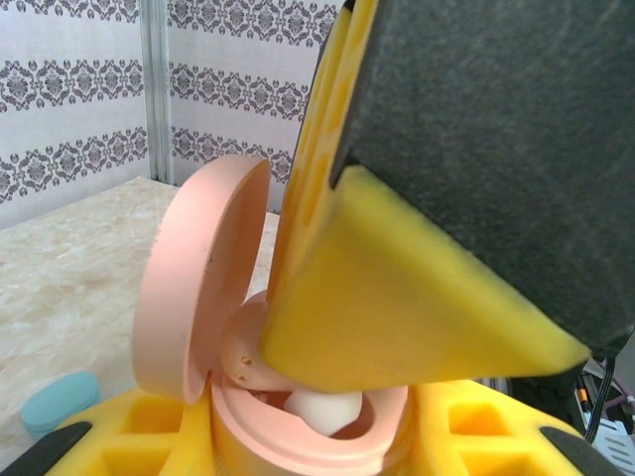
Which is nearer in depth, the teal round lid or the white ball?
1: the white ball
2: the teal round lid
1
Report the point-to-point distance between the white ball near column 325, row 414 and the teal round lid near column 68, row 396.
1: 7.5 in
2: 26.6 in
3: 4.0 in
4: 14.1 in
4
